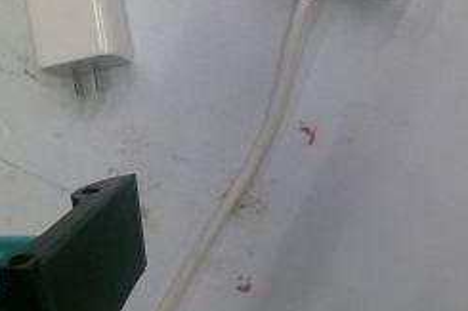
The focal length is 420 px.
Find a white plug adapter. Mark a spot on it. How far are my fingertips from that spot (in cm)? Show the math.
Where the fingertips would meet: pixel (314, 218), depth ~ 11.4 cm
White plug adapter: pixel (75, 2), depth ~ 21.8 cm
Forward = object depth - fingertip depth = 21.8 - 11.4 = 10.4 cm
Right of the fingertips ~ -11.8 cm
Down from the fingertips ~ -10.7 cm
Total distance = sqrt(forward**2 + right**2 + down**2) = sqrt(10.4**2 + (-11.8)**2 + (-10.7)**2) = 19.0 cm
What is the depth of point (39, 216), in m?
0.258
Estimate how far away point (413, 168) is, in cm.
22.7
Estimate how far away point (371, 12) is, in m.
0.223
